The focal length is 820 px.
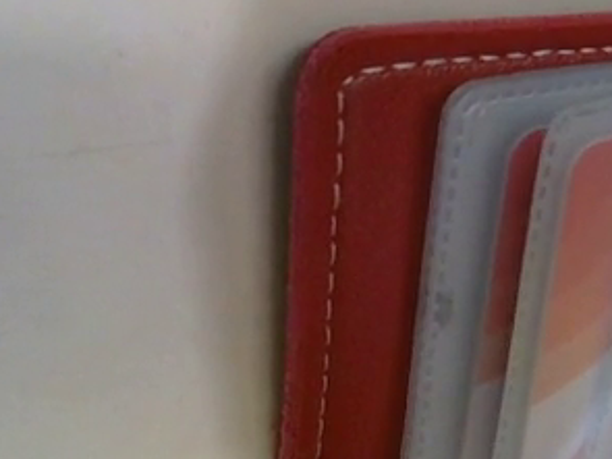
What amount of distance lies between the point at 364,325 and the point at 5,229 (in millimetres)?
34

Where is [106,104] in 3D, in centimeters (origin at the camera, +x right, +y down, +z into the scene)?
(-1.5, -1.0, 6.3)

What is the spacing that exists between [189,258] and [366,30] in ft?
0.081

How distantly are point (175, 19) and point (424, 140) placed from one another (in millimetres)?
25

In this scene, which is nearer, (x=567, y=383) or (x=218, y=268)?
(x=218, y=268)

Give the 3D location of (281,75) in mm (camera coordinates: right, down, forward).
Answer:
(-2, -13, 69)

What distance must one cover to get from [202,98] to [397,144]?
0.71 inches

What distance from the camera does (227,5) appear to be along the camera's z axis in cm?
6.4

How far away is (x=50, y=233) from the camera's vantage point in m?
0.065

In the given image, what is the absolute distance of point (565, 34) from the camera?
0.079 metres

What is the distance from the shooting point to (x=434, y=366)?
0.085m

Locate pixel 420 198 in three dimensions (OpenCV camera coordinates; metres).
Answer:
(0.011, -0.003, 0.076)

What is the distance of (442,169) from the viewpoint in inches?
2.95

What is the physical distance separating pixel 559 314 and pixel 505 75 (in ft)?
0.097

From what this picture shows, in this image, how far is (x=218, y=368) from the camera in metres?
0.078

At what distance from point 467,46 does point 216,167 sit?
0.082ft

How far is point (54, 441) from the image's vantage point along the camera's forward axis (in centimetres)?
7.3

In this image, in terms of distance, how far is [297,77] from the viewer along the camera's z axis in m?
0.069

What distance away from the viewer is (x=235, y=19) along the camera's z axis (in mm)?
65

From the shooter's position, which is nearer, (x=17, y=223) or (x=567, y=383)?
(x=17, y=223)
